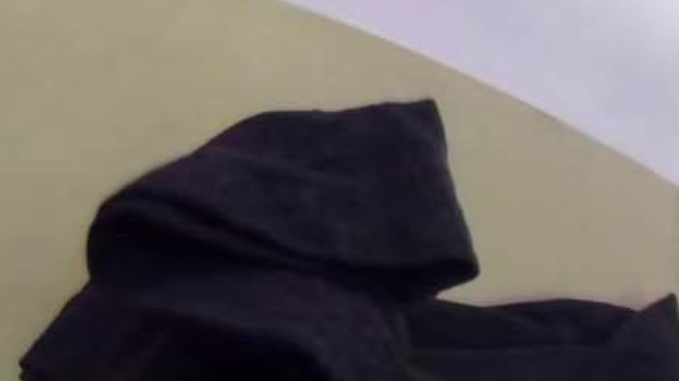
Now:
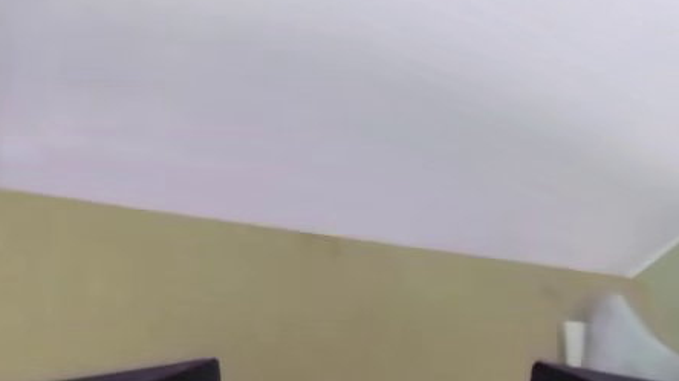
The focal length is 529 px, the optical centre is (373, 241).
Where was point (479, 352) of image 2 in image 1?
[640, 237]
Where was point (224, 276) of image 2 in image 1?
[492, 127]
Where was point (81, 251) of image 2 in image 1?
[393, 81]
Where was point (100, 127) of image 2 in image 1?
out of view
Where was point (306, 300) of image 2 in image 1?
[542, 161]
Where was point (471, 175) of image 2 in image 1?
[633, 97]
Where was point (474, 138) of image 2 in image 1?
[647, 67]
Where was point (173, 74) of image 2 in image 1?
out of view
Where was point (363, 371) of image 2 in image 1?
[577, 225]
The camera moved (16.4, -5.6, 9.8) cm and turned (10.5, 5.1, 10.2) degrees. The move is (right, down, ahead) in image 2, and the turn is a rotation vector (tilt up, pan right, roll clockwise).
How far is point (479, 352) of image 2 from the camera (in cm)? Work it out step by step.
In image 1: (640, 237)
Lens distortion: too large to triangulate
Estimated depth ≈ 48.2 cm
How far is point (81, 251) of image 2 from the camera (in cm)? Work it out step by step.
In image 1: (393, 81)
Lens distortion: too large to triangulate
Estimated depth ≈ 32.5 cm
